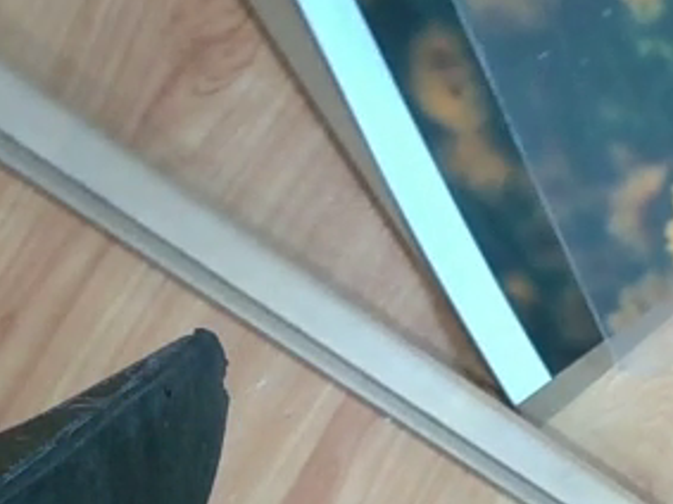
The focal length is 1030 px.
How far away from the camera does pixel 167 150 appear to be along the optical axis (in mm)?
306

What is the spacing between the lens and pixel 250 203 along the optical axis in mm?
311

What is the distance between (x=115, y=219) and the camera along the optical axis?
0.297m

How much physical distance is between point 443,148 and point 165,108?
0.083 metres

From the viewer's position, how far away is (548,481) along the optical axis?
0.313 m

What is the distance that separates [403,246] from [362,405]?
0.050 m

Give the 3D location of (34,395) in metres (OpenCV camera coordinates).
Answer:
(-0.079, 0.039, 0.297)

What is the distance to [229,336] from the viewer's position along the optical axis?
310 millimetres

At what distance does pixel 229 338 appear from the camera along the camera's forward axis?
12.20 inches

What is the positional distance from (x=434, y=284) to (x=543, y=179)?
5.0 cm

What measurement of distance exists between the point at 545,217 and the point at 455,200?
0.032m

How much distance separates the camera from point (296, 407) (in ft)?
1.029

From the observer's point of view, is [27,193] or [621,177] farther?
[621,177]

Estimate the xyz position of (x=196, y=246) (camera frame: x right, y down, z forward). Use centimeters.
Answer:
(-3.6, -0.2, 28.9)

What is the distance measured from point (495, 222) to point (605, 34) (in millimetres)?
77

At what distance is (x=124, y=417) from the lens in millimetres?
116

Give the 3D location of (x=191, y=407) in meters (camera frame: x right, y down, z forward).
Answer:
(-0.018, 0.020, 0.140)

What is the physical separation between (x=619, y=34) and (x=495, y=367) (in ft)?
0.399

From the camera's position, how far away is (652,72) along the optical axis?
1.121 feet

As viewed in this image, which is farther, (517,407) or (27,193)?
(517,407)
